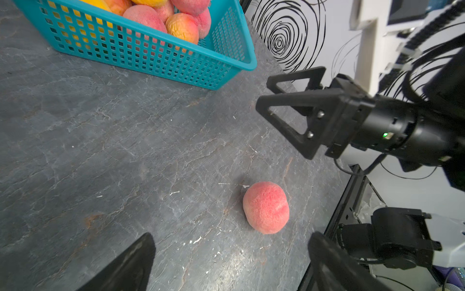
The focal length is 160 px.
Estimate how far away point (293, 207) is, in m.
0.360
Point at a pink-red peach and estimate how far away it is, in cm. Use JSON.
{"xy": [265, 204], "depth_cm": 24.9}
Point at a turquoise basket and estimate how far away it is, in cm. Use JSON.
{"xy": [83, 30], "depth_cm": 21.9}
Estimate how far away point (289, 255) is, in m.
0.307
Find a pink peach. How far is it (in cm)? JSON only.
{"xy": [181, 23], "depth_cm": 31.4}
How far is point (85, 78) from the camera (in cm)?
25.4
